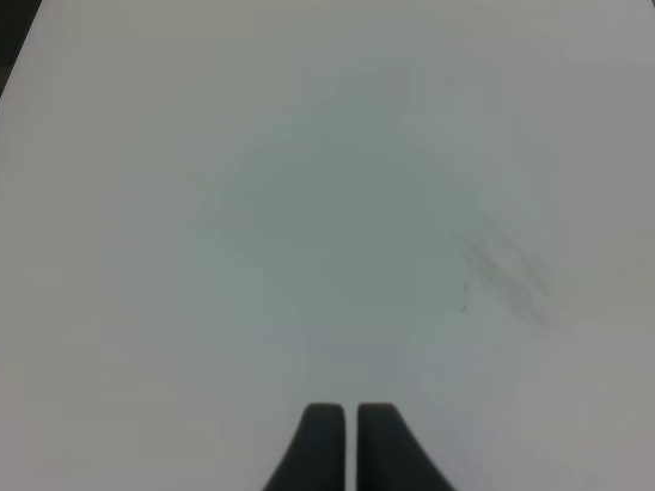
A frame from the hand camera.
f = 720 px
the surface at 460,259 distance from lens: 0.42 m
the surface at 152,456 camera depth: 0.36 m
the surface at 458,164 observed depth: 0.46 m
